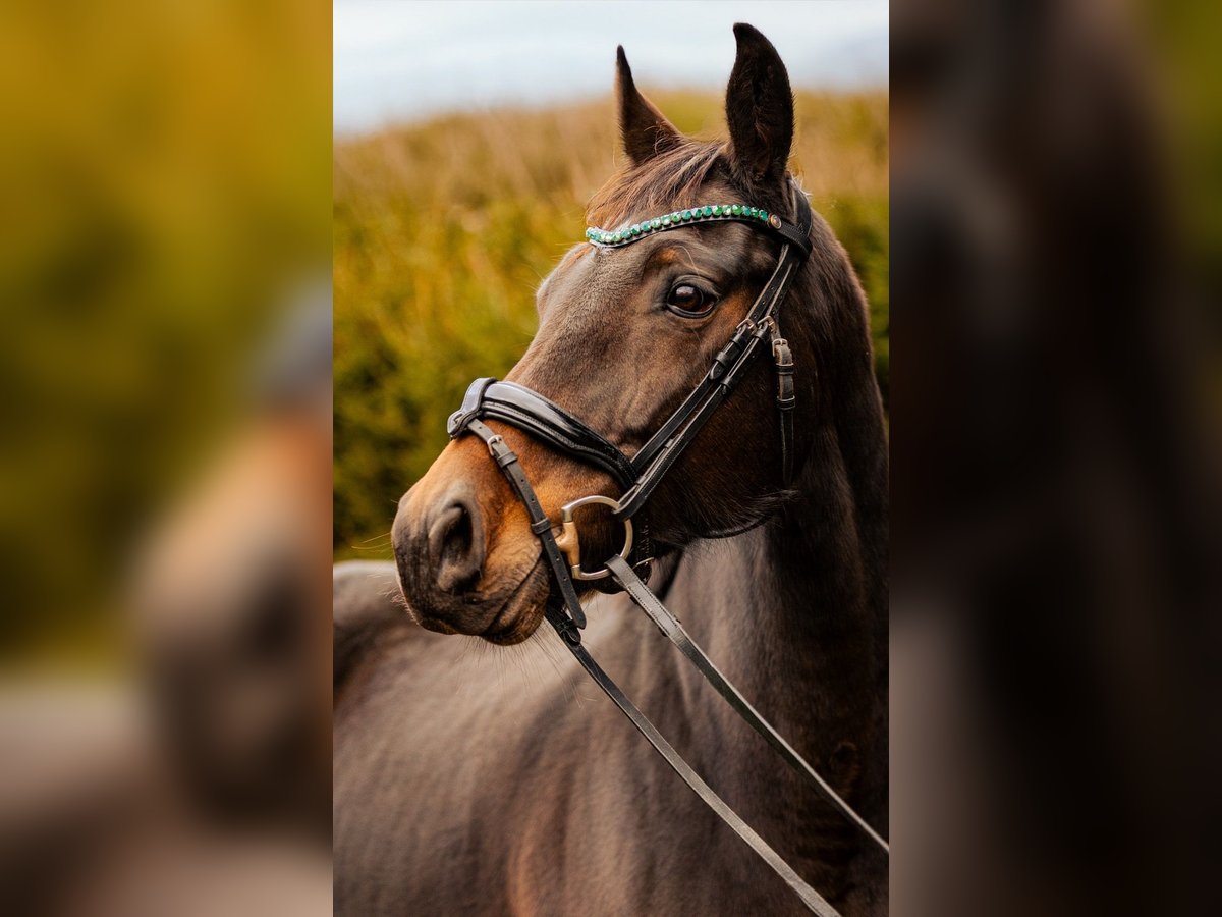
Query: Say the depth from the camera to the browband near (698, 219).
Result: 1.44 m
